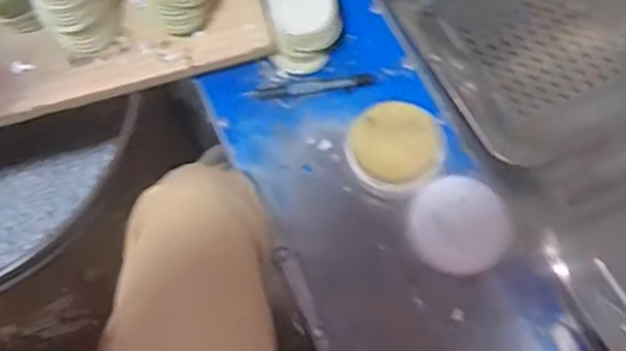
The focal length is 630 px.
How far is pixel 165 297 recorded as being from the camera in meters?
0.61

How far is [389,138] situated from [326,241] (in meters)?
0.13

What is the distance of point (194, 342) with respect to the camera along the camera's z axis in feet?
1.96

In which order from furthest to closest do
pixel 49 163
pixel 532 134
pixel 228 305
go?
pixel 49 163, pixel 532 134, pixel 228 305

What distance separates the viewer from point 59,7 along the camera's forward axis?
0.64 m

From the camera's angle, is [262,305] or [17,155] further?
[17,155]

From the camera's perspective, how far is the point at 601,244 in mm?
639

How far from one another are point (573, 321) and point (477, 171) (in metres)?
0.18

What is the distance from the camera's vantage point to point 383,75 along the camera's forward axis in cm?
75.0

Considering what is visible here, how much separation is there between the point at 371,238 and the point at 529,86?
246 mm

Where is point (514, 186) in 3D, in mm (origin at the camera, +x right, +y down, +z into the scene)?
(220, 12, 687)

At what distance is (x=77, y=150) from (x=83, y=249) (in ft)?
1.61

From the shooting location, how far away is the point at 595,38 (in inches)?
28.50

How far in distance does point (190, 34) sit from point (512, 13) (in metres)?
0.37

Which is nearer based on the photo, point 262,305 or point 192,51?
point 262,305

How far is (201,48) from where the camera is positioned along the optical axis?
0.72m

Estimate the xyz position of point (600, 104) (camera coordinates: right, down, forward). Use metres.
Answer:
(0.311, -0.076, 0.680)

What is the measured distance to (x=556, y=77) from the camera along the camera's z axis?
2.304 feet

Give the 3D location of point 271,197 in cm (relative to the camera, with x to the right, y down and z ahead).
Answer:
(-4.6, 2.4, 69.3)

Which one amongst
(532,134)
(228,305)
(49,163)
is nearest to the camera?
(228,305)

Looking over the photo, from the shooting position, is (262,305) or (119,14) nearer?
(262,305)

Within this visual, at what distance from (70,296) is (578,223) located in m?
0.60

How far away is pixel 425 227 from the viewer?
0.67 metres
